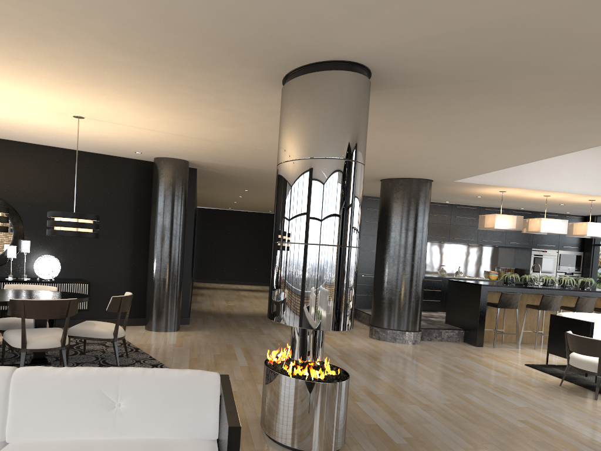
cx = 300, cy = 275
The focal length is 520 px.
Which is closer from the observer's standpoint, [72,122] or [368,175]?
[72,122]

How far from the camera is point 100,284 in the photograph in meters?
8.27

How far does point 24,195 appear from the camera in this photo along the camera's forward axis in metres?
7.58

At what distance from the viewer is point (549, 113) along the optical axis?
4.40 metres

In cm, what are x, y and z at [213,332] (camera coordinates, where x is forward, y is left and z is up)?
(853, 142, -94)

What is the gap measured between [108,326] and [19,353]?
1170mm

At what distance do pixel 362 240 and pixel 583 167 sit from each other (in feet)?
14.7

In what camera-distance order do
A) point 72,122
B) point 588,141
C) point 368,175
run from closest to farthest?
point 588,141 < point 72,122 < point 368,175

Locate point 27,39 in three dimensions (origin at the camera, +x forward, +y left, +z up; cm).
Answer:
(351, 185, 159)

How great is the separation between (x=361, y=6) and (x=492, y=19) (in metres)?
0.71

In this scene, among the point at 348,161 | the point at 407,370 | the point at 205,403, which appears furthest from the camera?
the point at 407,370

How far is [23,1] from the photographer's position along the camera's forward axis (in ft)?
9.61

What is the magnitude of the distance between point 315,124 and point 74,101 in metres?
2.81

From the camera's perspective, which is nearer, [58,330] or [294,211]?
[294,211]

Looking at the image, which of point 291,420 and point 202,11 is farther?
point 291,420

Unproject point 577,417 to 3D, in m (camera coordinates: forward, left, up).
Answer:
(5.02, -2.69, -1.38)

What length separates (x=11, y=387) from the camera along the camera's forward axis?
2.38 meters

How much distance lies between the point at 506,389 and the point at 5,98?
6168 millimetres

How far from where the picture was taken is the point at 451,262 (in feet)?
41.7

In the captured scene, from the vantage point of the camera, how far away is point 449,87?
391 cm

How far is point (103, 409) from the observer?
2.45 metres

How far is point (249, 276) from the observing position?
19.3 metres

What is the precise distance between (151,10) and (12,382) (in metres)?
2.12
